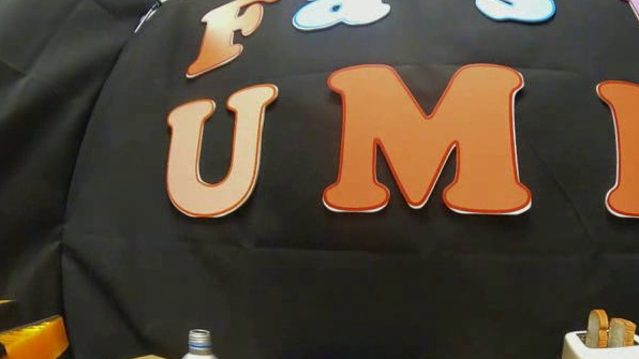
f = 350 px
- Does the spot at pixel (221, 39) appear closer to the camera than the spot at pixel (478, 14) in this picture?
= no
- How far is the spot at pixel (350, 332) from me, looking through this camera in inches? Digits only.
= 20.7
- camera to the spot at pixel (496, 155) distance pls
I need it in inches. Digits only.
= 19.4
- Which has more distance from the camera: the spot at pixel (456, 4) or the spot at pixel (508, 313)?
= spot at pixel (456, 4)
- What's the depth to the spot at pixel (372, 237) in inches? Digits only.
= 21.4
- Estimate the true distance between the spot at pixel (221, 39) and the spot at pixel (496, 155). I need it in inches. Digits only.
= 30.2
